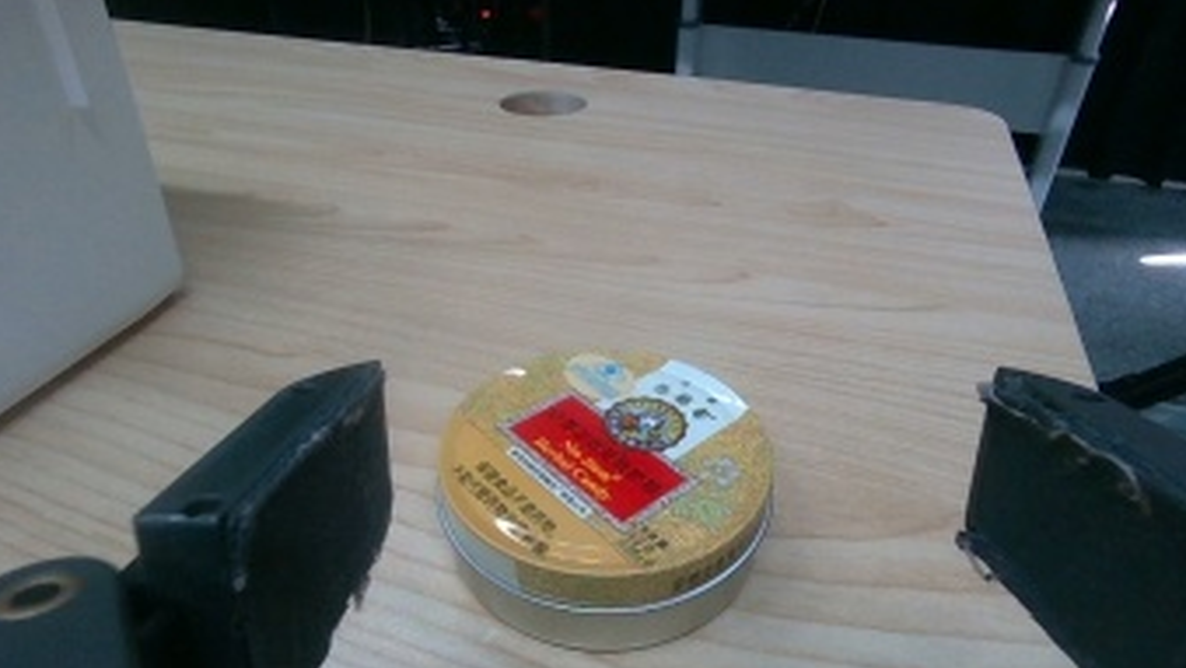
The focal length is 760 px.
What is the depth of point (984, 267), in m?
0.28
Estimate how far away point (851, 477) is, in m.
0.19
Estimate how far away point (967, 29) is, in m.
1.68
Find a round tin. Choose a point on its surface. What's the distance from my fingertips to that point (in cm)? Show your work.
Where the fingertips would meet: pixel (664, 418), depth ≈ 11.2 cm
Round tin: pixel (603, 494), depth ≈ 14.9 cm
Ahead = object depth - fingertip depth = 14.9 - 11.2 = 3.7 cm
Right of the fingertips ≈ -0.9 cm
Down from the fingertips ≈ 1.7 cm
Straight-line distance = √(ahead² + right² + down²) = √(3.7² + (-0.9)² + 1.7²) = 4.2 cm
